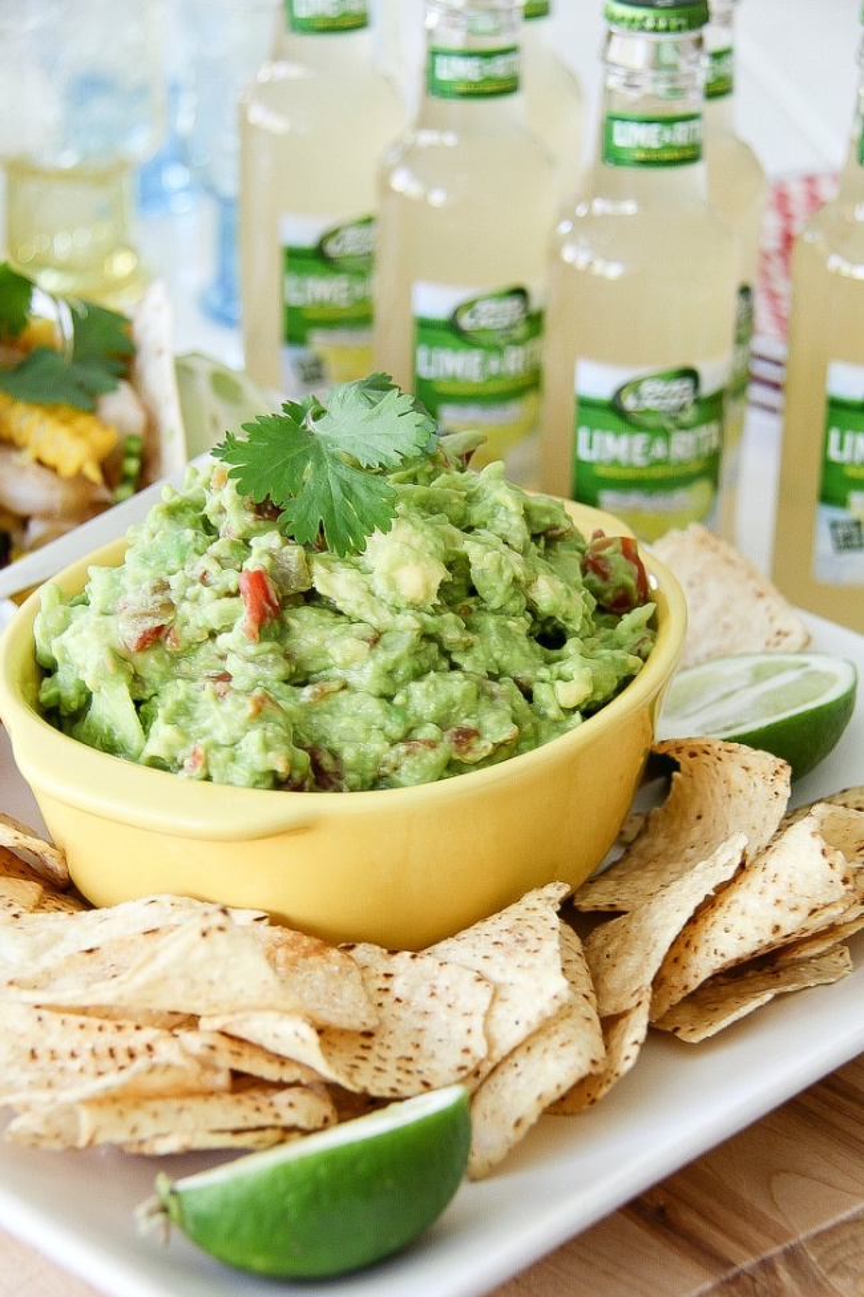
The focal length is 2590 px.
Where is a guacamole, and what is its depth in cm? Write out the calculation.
Location: (343, 634)
Edges: (40, 661), (651, 607)
Apparent span = sqrt((651 - 40)^2 + (661 - 607)^2) = 613 px
Physical span ≈ 12.7 cm
Distance = focal length * physical span / apparent span = 2590 * 12.7 / 613 = 53.7 cm
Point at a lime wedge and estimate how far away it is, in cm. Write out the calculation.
Location: (327, 1192)
Edges: (144, 1224), (468, 1147)
Apparent span = sqrt((468 - 144)^2 + (1224 - 1147)^2) = 333 px
Physical span ≈ 6.0 cm
Distance = focal length * physical span / apparent span = 2590 * 6.0 / 333 = 46.7 cm
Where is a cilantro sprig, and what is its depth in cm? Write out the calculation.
Location: (332, 461)
Edges: (245, 493), (431, 419)
Apparent span = sqrt((431 - 245)^2 + (493 - 419)^2) = 200 px
Physical span ≈ 4.2 cm
Distance = focal length * physical span / apparent span = 2590 * 4.2 / 200 = 54.4 cm
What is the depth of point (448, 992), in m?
0.514
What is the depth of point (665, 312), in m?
0.748
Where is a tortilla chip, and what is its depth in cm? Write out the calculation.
Location: (172, 1118)
Edges: (7, 1131), (331, 1104)
Apparent span = sqrt((331 - 7)^2 + (1131 - 1104)^2) = 325 px
Physical span ≈ 6.0 cm
Distance = focal length * physical span / apparent span = 2590 * 6.0 / 325 = 47.8 cm
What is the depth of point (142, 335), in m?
0.768
